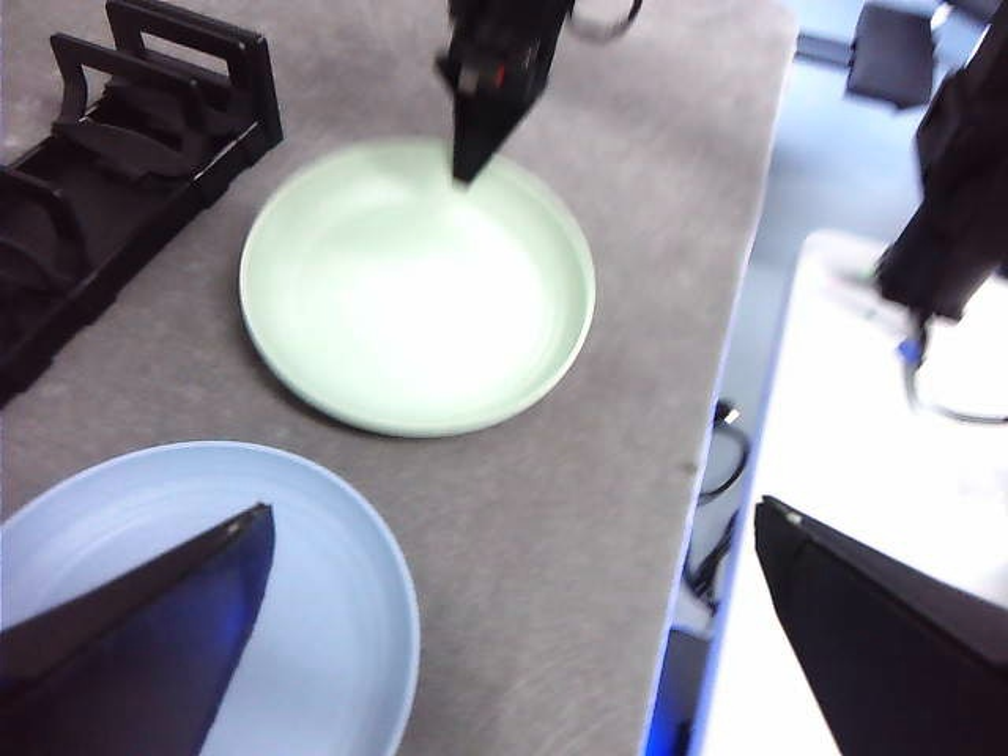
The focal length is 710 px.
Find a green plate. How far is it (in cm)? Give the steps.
Position in the image: (421, 306)
Endpoints: (246, 246), (586, 331)
Span in pixels = √((586 − 246)² + (331 − 246)²) = 350 px
Real span ≈ 21.1 cm
Depth = focal length × real span / span in pixels = 710 × 21.1 / 350 = 42.8 cm
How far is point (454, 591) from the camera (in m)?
0.346
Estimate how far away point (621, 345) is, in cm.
44.7
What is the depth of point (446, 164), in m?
0.507
